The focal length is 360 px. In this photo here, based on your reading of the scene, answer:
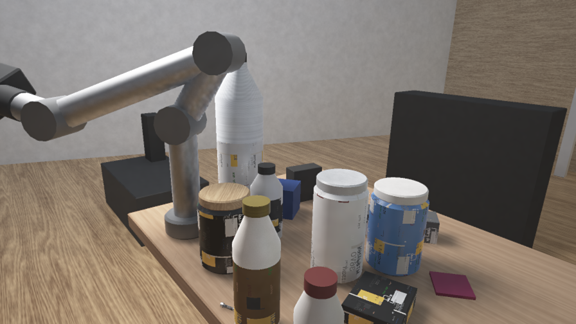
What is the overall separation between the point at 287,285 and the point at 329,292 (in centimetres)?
21.5

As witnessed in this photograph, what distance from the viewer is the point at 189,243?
2.045 feet

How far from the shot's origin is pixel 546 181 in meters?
1.644

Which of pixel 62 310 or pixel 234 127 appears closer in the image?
pixel 234 127

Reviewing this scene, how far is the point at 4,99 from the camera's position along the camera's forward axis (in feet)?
1.924

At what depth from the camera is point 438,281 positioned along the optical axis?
1.730ft

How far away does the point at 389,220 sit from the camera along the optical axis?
515 mm

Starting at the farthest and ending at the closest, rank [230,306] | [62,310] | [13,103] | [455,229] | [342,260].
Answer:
[62,310] → [455,229] → [13,103] → [342,260] → [230,306]

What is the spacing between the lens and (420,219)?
1.688 ft

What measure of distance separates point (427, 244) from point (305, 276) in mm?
384

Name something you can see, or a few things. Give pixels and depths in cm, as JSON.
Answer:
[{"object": "tile", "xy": [452, 285], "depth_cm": 51.8}, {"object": "bottle", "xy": [256, 265], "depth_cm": 38.4}, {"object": "jar", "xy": [396, 226], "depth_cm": 51.4}]

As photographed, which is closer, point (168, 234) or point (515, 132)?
point (168, 234)

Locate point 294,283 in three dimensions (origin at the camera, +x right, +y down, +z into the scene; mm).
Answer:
(10, 174, 524)

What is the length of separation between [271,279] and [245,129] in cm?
31.9

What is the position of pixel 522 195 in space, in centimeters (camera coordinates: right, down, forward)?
(102.9, 14.5, 159.7)

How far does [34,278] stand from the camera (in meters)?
1.527

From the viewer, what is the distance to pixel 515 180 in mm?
1611

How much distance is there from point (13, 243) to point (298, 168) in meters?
1.735
